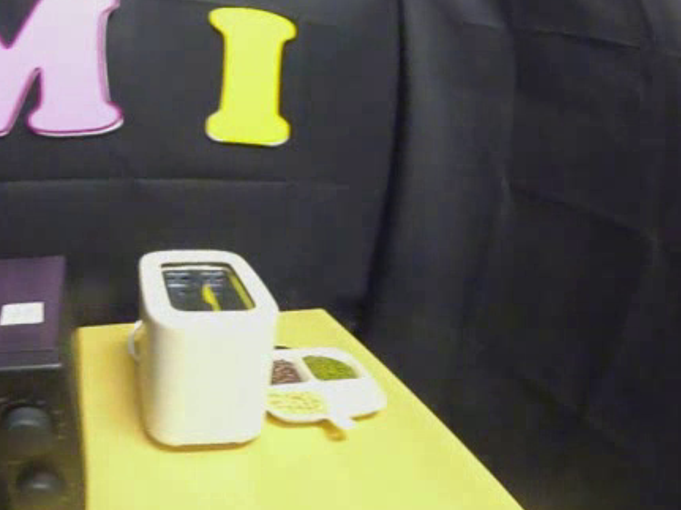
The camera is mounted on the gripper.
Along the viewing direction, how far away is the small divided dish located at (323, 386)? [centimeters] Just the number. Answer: 59.1
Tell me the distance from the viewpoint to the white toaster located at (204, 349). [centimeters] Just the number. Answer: 44.0
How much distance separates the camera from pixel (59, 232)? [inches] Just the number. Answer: 29.6
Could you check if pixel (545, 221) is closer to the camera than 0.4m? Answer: nope
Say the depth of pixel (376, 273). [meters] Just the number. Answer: 1.184
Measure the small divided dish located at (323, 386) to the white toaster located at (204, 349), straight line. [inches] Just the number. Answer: 7.8
